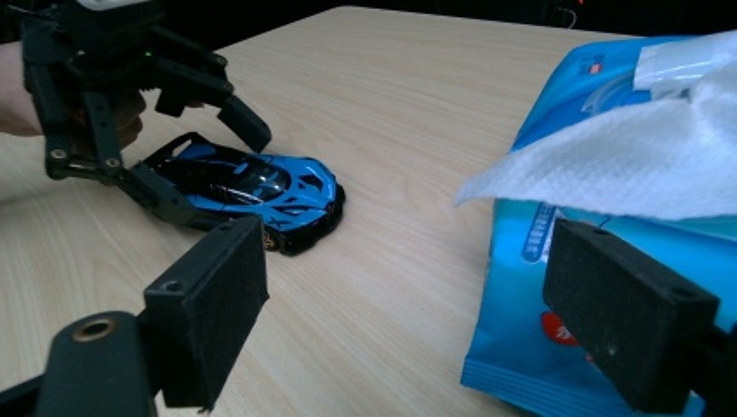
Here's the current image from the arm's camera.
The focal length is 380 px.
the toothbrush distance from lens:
No toothbrush in view.
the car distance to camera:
242 millimeters.
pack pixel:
(513, 311)
